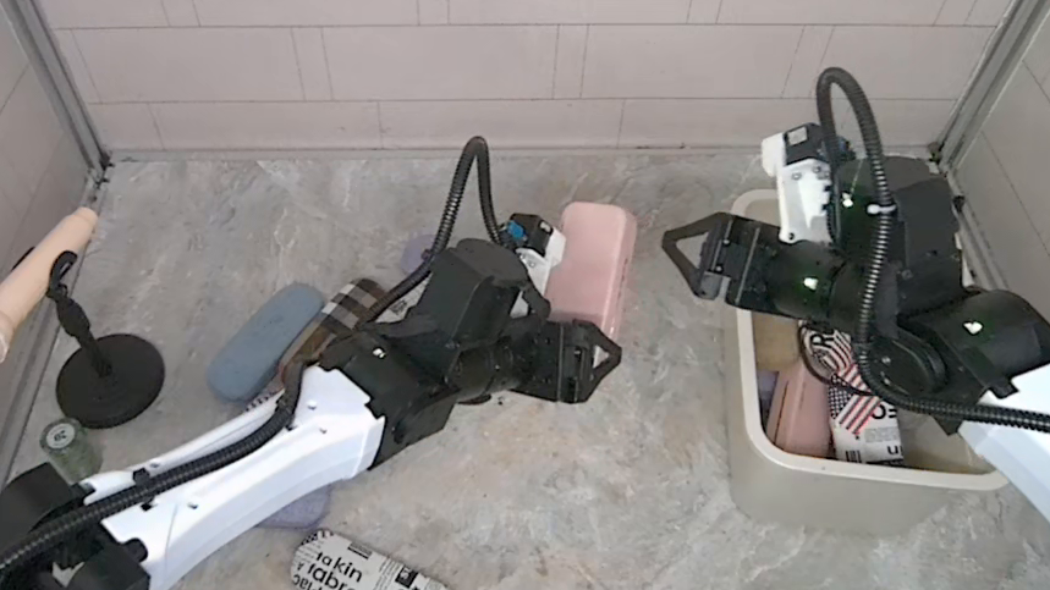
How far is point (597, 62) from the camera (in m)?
1.160
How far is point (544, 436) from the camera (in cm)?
95.6
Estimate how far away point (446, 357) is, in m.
0.624
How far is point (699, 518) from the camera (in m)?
0.900
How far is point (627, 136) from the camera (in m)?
1.256
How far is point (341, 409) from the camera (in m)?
0.560
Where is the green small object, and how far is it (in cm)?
(64, 440), 87.5 cm
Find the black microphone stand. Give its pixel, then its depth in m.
(106, 382), 0.969 m
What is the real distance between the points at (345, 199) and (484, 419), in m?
0.366
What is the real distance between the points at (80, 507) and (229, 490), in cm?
7.3
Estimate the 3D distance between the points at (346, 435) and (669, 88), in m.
0.788
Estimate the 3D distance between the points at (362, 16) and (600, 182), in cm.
37.5
